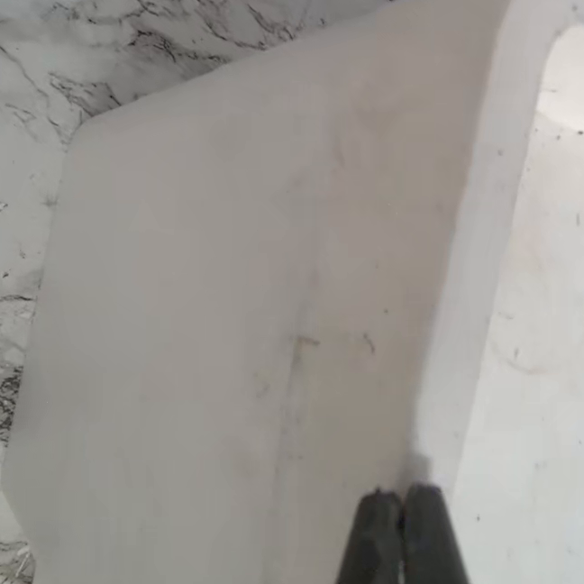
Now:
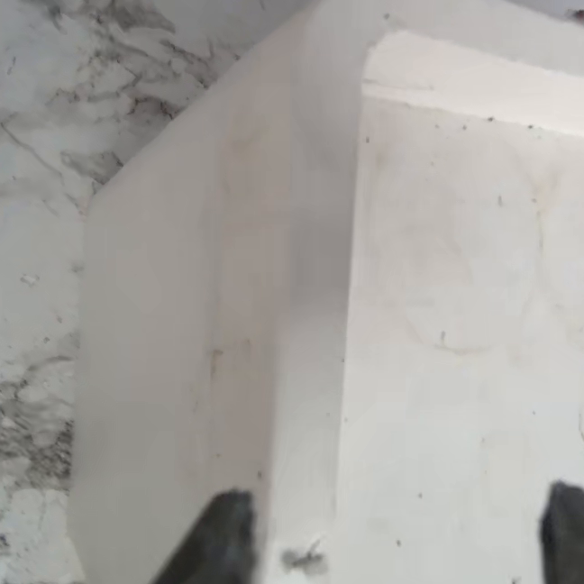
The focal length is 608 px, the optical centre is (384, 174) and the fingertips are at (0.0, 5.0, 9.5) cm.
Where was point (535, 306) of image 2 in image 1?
out of view
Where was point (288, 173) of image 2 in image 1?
[457, 161]
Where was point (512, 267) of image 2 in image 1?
[580, 289]
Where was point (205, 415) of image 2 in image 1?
[279, 404]
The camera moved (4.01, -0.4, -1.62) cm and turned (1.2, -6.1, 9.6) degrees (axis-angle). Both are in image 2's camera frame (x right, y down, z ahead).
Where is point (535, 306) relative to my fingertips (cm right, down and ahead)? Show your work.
Match in image 1: out of view, so can't triangulate
Depth by eye ≈ 18.7 cm
Right of the camera ≈ 4.7 cm
Down from the camera ≈ 3.8 cm
From the fingertips = (right, down, depth) − fingertips = (4.7, 3.8, 18.7) − (0.0, 5.0, 9.5) = (4.7, -1.2, 9.2) cm
Between the fingers? no
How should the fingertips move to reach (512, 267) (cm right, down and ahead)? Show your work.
Match in image 1: (580, 289)
Lens distortion: small
Without the rotation = (580, 289) rotated by (-1.2, 6.1, -9.6) degrees = (674, 266)
Disparity in x = 674 − 512 = 162 px
Pixels from centre = 674 − 384 = 290 px
Depth = (focal length × move right − pixels from centre × move ahead) ÷ disparity = (608 × 4.01 − 290 × (-1.62)) ÷ 162 = (2438.08 − (-469.8)) ÷ 162 = 2907.88 ÷ 162 = 17.9 cm
Right of the camera ≈ 3.8 cm
Down from the camera ≈ 2.6 cm
From the fingertips = (right, down, depth) − fingertips = (3.8, 2.6, 17.9) − (0.0, 5.0, 9.5) = (3.8, -2.4, 8.4) cm
Between the fingers? no
